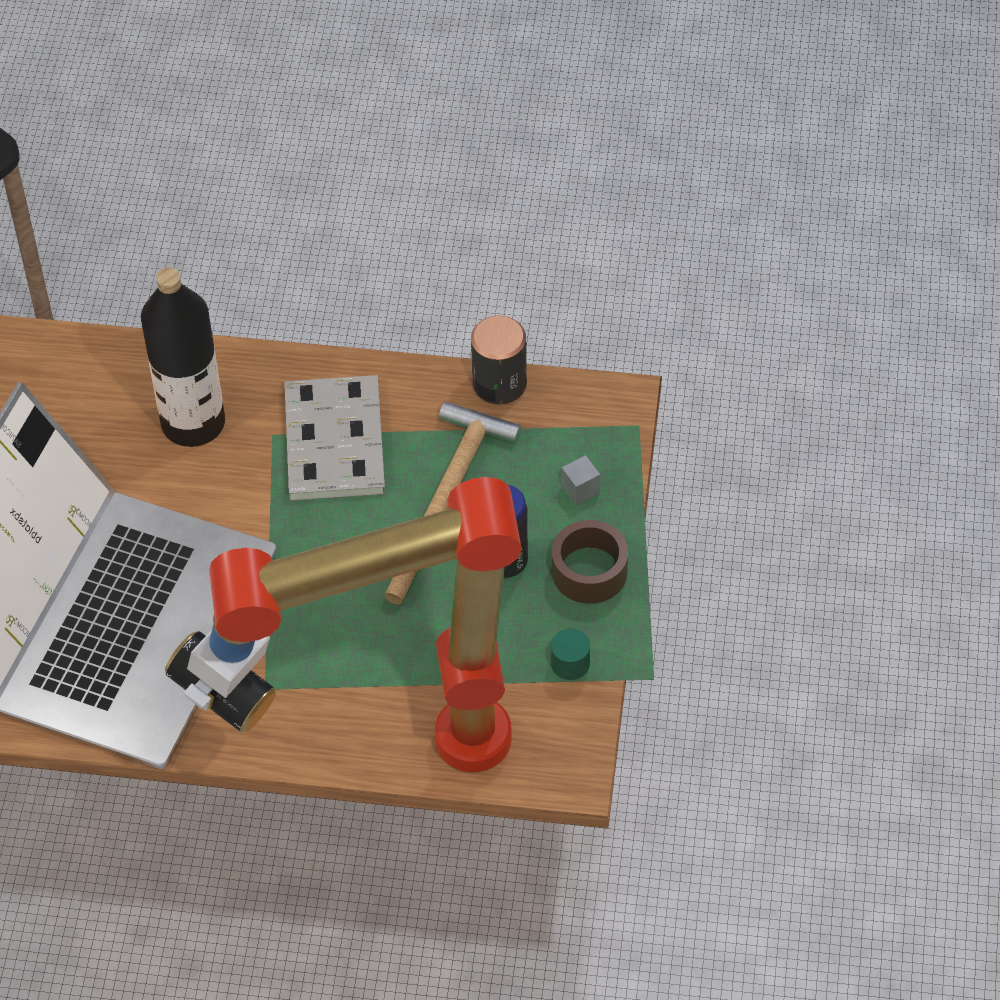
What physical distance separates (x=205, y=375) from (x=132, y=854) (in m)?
0.883

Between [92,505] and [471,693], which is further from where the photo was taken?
[92,505]

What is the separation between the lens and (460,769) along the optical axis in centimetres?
368.0

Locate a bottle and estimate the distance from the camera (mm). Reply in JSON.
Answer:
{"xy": [182, 362], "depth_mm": 3821}

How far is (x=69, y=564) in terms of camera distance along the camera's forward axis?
151.49 inches

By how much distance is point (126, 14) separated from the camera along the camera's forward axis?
5.363m

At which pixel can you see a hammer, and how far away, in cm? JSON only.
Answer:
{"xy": [457, 468], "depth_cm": 391.7}

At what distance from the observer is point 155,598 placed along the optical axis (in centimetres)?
382.3

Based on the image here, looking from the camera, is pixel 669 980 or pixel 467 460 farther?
pixel 669 980

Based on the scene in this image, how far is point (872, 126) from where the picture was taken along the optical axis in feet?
17.000

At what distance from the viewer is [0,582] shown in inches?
147.50

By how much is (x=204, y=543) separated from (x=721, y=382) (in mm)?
1277

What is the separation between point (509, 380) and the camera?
396.1cm

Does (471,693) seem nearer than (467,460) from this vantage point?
Yes

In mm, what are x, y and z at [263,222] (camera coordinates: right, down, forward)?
(-408, -479, 5079)

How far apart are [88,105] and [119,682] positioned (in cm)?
177.4

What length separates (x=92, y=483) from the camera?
3885 millimetres

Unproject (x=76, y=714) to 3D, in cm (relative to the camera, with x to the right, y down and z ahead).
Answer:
(-53.7, 27.2, 372.7)

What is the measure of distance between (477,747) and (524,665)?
15.6 cm
